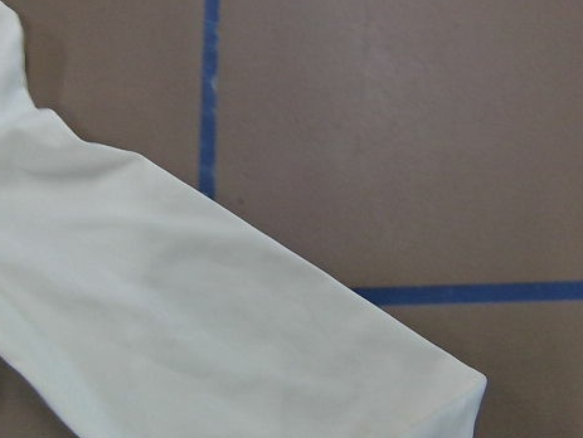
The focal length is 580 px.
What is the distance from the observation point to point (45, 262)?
1.106 feet

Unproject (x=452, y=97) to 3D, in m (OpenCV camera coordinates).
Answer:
(0.096, -0.072, 0.344)

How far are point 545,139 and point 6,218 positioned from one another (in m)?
0.32

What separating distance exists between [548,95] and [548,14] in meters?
0.06

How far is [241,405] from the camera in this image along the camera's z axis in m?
0.30

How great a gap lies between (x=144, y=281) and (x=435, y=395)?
16.7cm

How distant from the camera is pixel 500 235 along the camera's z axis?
1.046 feet

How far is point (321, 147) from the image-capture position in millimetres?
343

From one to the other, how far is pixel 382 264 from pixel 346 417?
0.268 ft

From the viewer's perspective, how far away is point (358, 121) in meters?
0.35

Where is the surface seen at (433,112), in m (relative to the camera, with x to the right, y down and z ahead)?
(0.084, -0.063, 0.343)

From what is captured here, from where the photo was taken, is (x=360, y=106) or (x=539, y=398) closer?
(x=539, y=398)

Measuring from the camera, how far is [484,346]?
0.995ft

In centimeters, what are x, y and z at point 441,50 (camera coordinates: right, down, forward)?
(9.1, -10.3, 35.4)

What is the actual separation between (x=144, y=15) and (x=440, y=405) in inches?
11.73

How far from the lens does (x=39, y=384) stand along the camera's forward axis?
31.3 centimetres

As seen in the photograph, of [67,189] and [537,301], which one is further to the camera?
[67,189]

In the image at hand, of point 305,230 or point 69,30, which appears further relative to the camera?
point 69,30

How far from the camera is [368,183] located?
13.15 inches

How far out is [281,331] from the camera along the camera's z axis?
1.029 ft

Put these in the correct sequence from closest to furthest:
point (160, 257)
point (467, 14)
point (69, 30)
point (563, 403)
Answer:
point (563, 403) < point (160, 257) < point (467, 14) < point (69, 30)

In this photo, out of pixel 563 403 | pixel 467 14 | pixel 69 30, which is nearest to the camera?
pixel 563 403

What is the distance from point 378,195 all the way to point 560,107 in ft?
0.39
